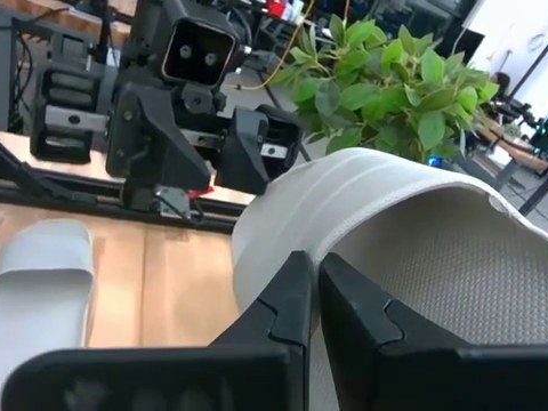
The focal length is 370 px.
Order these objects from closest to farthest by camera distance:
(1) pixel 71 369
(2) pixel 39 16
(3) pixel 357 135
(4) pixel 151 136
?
(1) pixel 71 369
(4) pixel 151 136
(3) pixel 357 135
(2) pixel 39 16

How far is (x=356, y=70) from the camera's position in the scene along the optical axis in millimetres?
376

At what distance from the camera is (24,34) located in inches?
52.55

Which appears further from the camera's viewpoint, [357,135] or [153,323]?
[153,323]

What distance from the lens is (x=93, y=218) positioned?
1.937ft

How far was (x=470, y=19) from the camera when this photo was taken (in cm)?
447.5

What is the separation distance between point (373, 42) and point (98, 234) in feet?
1.528

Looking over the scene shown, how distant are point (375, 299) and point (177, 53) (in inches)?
8.26

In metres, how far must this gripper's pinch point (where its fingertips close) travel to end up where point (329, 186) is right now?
0.030

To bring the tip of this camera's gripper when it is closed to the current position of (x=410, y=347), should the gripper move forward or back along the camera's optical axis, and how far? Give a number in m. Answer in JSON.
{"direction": "back", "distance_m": 0.053}

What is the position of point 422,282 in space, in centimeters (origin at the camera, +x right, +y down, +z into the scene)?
(5.8, 3.0, 14.2)

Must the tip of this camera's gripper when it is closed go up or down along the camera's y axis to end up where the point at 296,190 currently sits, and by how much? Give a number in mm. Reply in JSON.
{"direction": "up", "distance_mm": 24}

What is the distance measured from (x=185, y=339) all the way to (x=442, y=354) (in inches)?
19.40

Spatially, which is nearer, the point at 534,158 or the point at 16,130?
the point at 16,130

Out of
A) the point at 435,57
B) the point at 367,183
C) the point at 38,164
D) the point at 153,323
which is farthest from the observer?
the point at 38,164

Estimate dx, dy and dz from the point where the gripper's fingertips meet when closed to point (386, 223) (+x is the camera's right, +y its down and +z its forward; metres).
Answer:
(0.031, -0.011, 0.039)

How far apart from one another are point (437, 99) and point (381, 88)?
0.054m

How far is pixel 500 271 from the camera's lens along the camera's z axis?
5.11 inches

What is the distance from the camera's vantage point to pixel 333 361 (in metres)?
0.086

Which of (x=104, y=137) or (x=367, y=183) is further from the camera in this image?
(x=104, y=137)

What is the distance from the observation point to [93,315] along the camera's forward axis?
18.24 inches

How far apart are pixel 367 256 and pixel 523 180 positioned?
4038 mm

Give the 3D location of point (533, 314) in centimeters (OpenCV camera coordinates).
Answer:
(8.5, 3.6, 11.8)

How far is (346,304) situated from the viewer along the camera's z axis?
0.242 feet

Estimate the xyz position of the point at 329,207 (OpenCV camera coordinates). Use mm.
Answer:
(18, 1, 117)

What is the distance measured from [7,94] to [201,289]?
135.0 centimetres

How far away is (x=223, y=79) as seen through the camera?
0.843 feet
